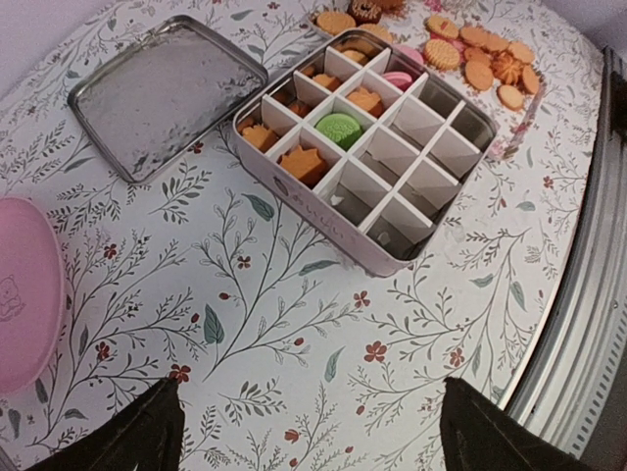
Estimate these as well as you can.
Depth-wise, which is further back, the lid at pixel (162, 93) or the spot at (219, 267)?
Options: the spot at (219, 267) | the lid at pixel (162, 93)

the lid at pixel (162, 93)

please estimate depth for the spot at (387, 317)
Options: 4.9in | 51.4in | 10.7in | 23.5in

10.7in

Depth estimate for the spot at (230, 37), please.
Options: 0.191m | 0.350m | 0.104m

0.350m

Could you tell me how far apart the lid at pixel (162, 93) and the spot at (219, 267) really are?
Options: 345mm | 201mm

201mm

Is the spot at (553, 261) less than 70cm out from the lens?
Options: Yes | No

Yes

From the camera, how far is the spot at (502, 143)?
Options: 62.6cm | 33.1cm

33.1cm

